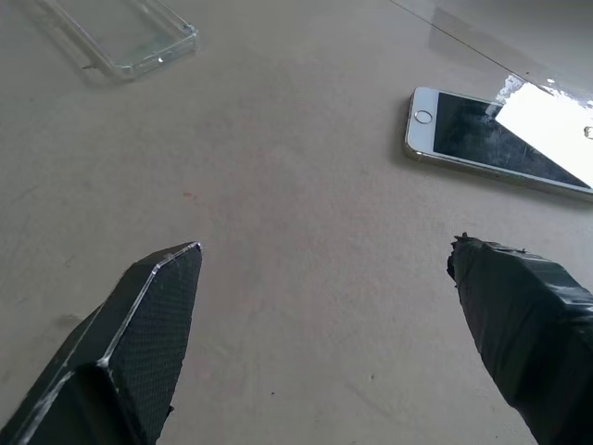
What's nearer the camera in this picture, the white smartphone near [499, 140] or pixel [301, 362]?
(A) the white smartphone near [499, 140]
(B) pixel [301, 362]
B
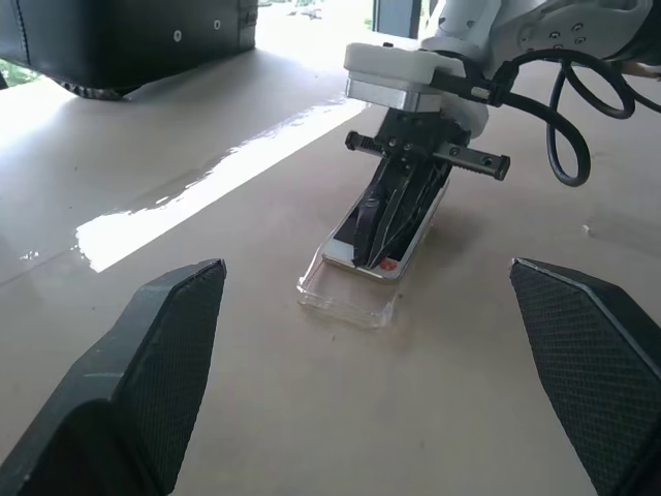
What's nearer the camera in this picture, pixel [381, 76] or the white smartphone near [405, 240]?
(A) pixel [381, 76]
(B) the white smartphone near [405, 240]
A
